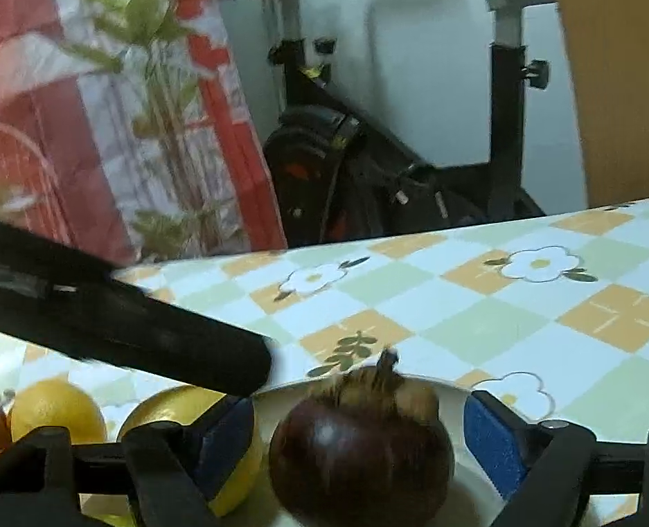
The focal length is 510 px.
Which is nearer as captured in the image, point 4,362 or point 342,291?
point 342,291

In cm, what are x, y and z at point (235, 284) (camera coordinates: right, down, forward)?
(-8.0, 1.8, 45.9)

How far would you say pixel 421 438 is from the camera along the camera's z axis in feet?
0.45

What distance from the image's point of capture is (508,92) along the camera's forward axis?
0.84 meters

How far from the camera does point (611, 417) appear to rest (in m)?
0.18

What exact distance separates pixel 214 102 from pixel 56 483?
1186 millimetres

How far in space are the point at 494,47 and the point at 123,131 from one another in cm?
76.2

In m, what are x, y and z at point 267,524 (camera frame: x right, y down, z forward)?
(-0.023, 0.101, 0.182)

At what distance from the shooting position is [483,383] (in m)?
0.23

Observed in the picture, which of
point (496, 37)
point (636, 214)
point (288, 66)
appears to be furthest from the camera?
point (288, 66)

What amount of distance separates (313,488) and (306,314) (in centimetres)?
22.0

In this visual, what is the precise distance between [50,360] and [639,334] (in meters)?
0.44

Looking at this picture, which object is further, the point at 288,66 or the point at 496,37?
the point at 288,66

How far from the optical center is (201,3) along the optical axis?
3.588ft

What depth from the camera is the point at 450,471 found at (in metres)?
0.14

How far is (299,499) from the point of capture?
0.473ft

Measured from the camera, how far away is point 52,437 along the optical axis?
8.1cm

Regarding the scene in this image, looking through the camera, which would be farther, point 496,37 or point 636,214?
point 496,37

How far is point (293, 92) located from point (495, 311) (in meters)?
1.08

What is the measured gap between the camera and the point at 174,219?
112.9 cm

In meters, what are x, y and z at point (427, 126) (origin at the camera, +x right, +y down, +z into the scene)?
(0.272, -0.369, 1.340)

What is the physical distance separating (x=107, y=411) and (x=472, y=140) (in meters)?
1.15

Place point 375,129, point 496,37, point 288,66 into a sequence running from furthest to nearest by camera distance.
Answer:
point 288,66, point 375,129, point 496,37
